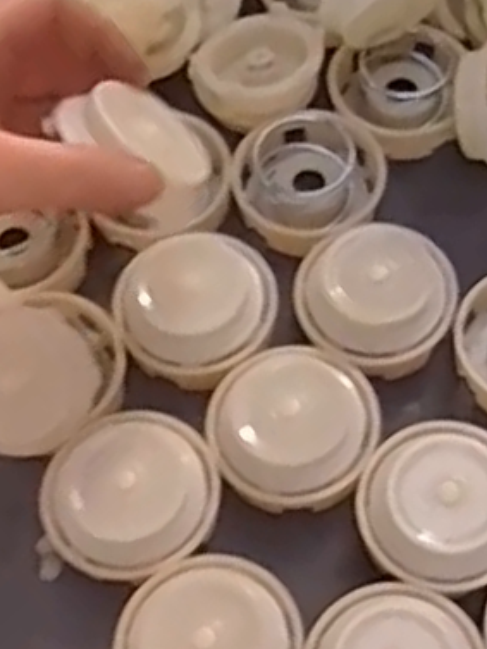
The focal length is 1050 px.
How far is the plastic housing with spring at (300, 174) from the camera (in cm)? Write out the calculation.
Edge pixels: (241, 215), (377, 141)
Real size ≈ 6.6 cm
Apparent size = √((377 − 241)² + (215 − 141)²) = 155 px
Distance from the camera = focal length × real size ÷ apparent size = 1050 × 6.6 ÷ 155 = 44.7 cm
